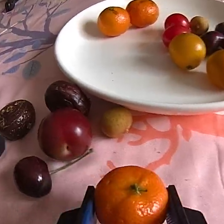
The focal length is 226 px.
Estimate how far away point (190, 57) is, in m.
0.197
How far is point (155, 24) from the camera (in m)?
0.280
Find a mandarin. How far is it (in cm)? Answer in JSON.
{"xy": [131, 202], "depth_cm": 10.1}
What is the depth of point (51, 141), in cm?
15.0
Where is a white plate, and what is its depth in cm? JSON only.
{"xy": [121, 79], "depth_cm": 21.4}
